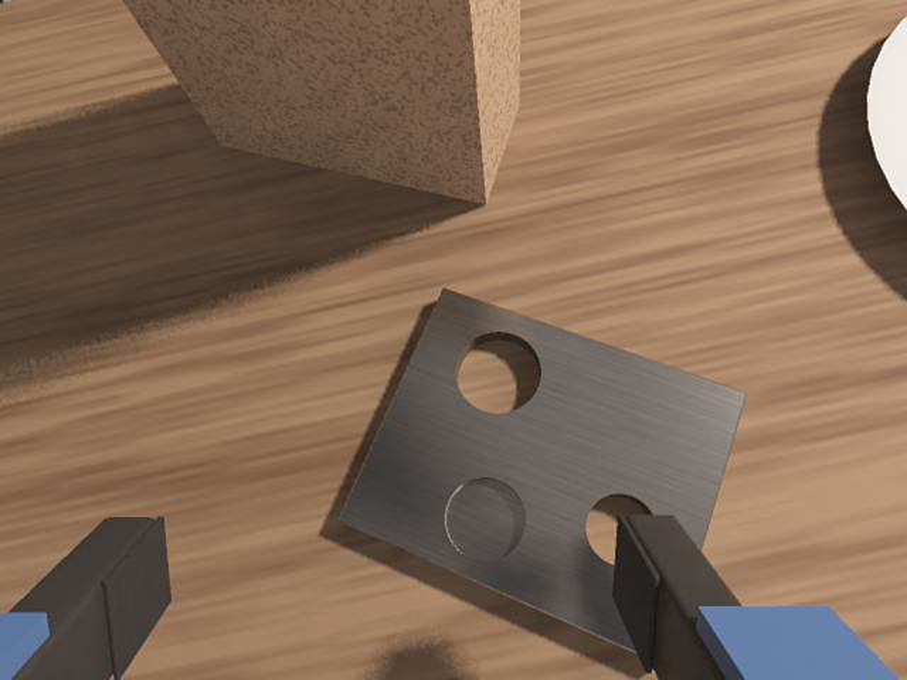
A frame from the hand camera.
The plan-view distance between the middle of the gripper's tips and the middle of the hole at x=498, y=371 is 0.068 metres.
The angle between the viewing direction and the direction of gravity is 20 degrees.
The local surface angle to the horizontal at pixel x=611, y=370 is 0 degrees.
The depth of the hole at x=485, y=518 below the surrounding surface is 0.004 metres.
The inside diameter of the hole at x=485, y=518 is 0.026 metres.
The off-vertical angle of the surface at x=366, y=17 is 0 degrees.
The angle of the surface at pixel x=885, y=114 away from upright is 75 degrees.
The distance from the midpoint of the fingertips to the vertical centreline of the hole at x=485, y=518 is 0.024 metres.
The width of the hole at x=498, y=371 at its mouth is 0.030 metres.
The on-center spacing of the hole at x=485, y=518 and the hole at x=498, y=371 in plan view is 0.050 metres.
